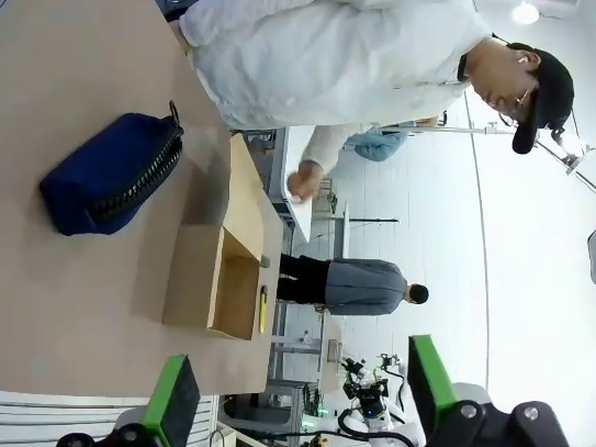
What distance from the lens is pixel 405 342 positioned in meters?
4.16

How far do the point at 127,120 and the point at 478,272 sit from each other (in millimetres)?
4481

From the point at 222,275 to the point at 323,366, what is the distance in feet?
6.45

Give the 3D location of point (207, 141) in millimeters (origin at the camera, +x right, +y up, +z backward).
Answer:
(-187, 172, -802)

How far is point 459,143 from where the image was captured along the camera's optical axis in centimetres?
499.4

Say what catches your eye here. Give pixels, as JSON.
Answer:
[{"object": "yellow-and-black utility knife", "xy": [262, 308]}]

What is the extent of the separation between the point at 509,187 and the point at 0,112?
17.079 feet

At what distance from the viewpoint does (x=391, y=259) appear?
4.57m

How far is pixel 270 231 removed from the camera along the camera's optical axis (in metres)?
1.26

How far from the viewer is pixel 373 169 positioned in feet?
16.84

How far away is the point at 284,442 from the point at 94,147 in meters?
2.66

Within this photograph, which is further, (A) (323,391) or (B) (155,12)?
(A) (323,391)

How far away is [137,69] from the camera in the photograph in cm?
54.1

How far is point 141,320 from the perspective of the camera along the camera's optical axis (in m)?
0.57

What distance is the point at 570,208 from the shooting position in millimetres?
4199

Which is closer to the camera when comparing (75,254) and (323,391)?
(75,254)

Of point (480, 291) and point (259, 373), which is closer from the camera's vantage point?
point (259, 373)

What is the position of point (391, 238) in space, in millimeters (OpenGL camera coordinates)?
(1119, -179, -4680)
